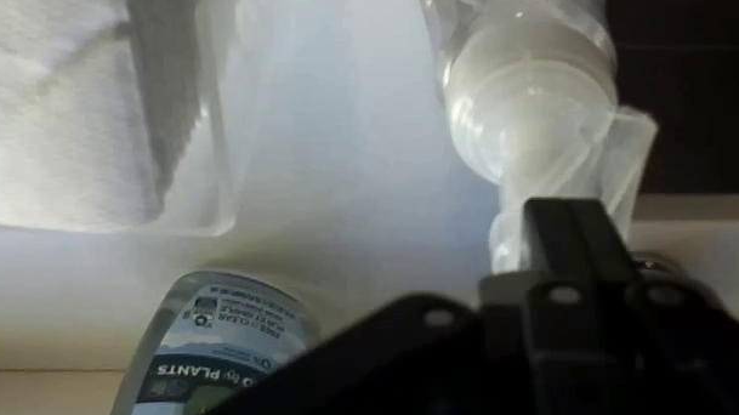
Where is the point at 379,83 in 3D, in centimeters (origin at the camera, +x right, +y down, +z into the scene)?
(0.4, -5.0, 35.7)

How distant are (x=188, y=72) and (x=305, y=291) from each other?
0.263 m

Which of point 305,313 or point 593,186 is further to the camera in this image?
point 305,313

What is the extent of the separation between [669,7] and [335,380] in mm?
464

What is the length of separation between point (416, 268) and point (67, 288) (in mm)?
169

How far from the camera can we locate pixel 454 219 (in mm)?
397

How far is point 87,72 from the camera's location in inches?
5.87

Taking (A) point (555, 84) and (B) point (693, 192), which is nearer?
(A) point (555, 84)

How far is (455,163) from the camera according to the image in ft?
1.242

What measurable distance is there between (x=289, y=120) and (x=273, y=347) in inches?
3.96

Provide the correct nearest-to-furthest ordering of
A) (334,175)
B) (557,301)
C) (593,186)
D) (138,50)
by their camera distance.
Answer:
(557,301), (138,50), (593,186), (334,175)

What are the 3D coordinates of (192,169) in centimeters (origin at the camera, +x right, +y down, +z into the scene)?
(-3.5, -0.8, 17.7)

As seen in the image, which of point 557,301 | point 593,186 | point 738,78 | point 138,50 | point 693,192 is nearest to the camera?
point 557,301

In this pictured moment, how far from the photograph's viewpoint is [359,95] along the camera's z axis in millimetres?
361

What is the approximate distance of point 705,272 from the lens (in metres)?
0.415

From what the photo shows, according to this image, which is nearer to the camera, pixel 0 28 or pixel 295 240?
pixel 0 28

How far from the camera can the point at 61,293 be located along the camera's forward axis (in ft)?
1.437

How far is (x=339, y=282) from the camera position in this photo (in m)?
0.424

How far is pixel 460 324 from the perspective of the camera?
4.70 inches

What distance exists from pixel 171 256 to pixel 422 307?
31.6 centimetres

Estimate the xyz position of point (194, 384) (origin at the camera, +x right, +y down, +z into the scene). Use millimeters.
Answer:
(-71, 72, 372)

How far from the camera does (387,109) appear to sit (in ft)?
1.196

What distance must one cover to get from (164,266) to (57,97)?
280mm
